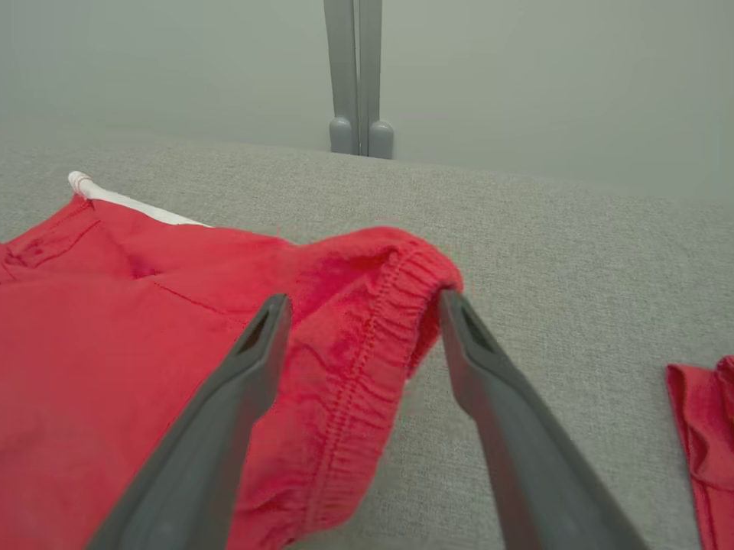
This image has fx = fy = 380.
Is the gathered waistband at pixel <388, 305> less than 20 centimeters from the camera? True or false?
True.
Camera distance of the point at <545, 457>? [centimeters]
6
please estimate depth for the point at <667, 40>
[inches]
17
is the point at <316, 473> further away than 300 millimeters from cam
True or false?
False.
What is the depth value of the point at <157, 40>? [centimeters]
57
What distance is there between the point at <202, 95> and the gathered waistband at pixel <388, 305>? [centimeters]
68
